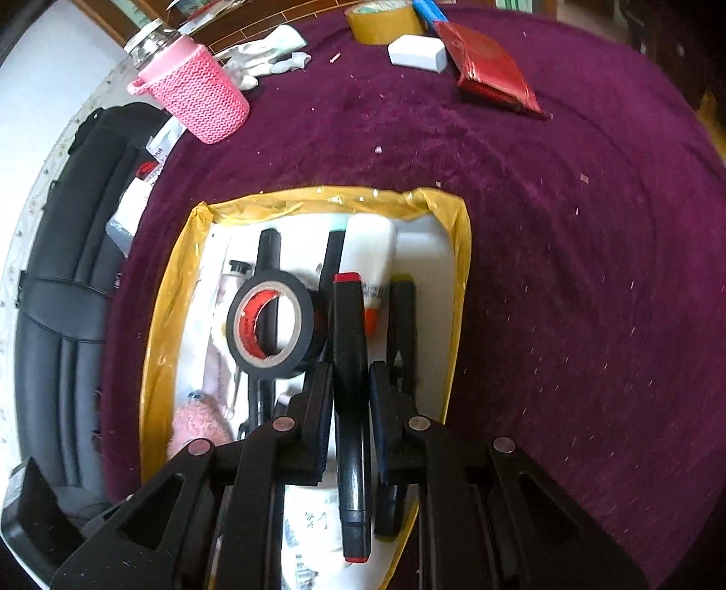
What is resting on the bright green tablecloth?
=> The cloth is dark purple, not green; an open box and other items rest on it.
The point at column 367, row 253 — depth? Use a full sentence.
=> Looking through the camera, the point at column 367, row 253 is about 14.2 centimeters away.
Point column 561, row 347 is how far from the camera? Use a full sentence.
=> The estimated depth of point column 561, row 347 from the camera is 12.5 centimeters.
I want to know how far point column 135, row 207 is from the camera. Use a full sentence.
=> The camera sees point column 135, row 207 at a depth of 71.4 centimeters.
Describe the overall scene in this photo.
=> A black gripper reaches over an open white container edged in yellow, which holds pens and other small items. The container sits on a dark cloth-covered table with a few more objects near the far edge. A black padded chair stands to the left.
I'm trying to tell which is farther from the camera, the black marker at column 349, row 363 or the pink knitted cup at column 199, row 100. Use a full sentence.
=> Of the black marker at column 349, row 363 and the pink knitted cup at column 199, row 100, the one with the larger depth is the pink knitted cup.
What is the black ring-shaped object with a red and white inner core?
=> A roll of black tape
